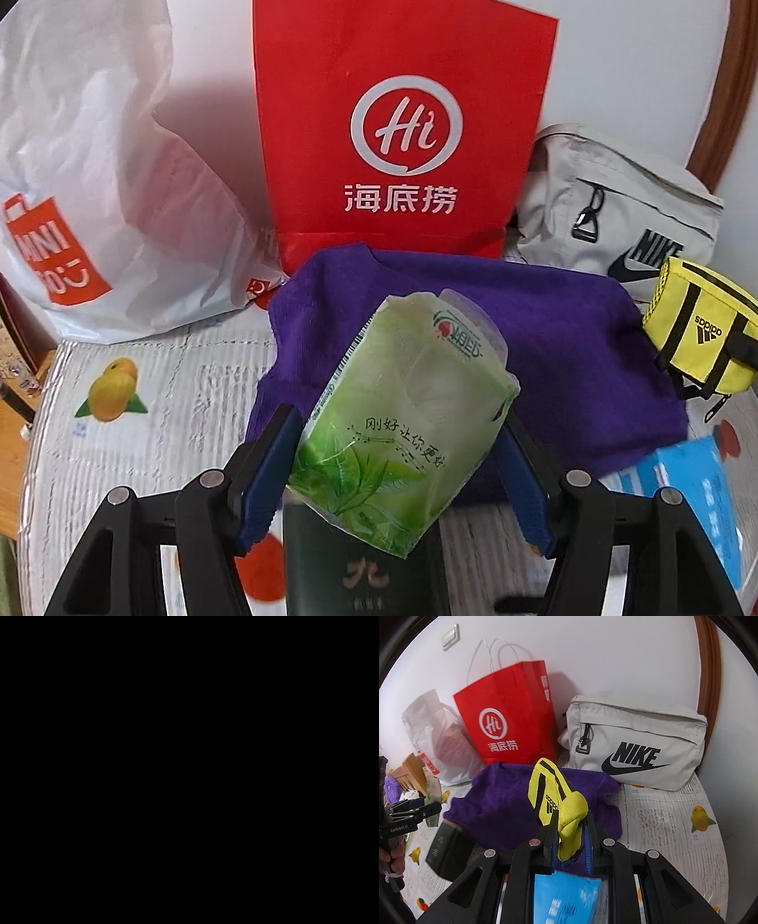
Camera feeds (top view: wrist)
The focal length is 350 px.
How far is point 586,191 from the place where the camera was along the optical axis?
1.008 ft

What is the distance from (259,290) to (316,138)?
15.2 centimetres

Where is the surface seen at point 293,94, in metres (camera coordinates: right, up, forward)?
(-0.063, 0.155, 0.210)

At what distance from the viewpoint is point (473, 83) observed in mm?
210

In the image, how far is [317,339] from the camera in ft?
0.843

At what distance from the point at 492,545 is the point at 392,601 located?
0.101m

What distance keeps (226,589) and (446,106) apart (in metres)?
0.282

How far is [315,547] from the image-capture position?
131mm

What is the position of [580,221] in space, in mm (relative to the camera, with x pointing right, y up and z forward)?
(214, 94, 315)

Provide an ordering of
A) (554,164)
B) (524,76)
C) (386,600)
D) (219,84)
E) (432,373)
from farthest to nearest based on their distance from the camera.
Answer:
(554,164), (219,84), (524,76), (386,600), (432,373)

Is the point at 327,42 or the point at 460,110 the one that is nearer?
the point at 327,42

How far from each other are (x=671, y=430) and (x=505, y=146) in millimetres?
288

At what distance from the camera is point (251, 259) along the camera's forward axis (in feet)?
1.017

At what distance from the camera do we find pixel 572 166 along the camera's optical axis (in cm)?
30.4

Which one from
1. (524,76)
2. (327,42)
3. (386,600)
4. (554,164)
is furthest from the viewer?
(554,164)

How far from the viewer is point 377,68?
0.655 ft

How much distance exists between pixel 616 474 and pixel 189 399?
1.171 feet

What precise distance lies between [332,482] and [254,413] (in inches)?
4.43

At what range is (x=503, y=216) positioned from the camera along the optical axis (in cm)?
30.1

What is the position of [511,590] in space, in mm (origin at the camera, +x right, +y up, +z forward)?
(86, -187, 158)

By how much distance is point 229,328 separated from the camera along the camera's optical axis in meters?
0.290

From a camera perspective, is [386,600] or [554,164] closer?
[386,600]

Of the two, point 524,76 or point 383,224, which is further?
point 383,224
